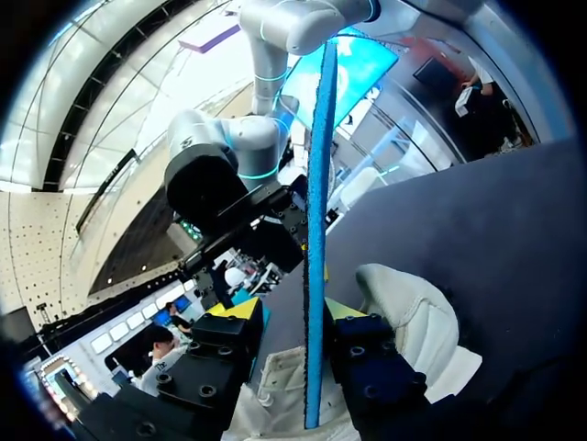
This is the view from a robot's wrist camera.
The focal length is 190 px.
Query: point [138, 175] vs point [337, 237], which is further away
Result: Point [138, 175]
Query: Please tell me the depth of point [381, 152] as seen from the camera.
Result: 1.99m
Query: camera to point [157, 87] distance pls
Result: 3.06m
Query: Determine whether point [348, 313] is positioned at a distance of less than 0.04m from the camera.
Result: No
Query: What's the spatial distance between point [138, 175] and point [348, 313]?
Result: 6.33m
Query: please estimate depth for point [215, 67]
Result: 3.58m
